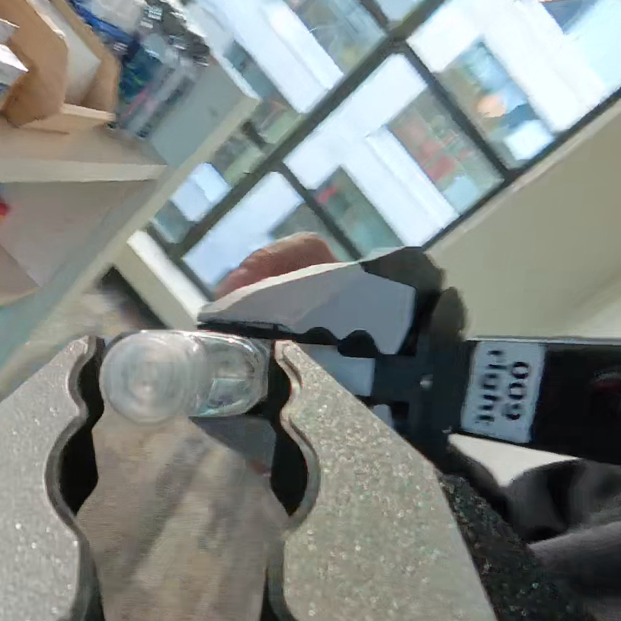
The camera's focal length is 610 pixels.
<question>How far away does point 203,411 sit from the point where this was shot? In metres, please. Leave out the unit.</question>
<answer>0.130</answer>
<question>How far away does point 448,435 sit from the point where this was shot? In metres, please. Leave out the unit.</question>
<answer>0.270</answer>
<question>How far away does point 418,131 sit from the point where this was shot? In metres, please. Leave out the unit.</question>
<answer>2.947</answer>
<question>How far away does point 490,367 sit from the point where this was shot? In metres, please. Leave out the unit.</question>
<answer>0.274</answer>
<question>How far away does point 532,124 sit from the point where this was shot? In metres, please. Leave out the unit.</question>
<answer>2.910</answer>
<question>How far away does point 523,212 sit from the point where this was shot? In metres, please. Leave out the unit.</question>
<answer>2.826</answer>
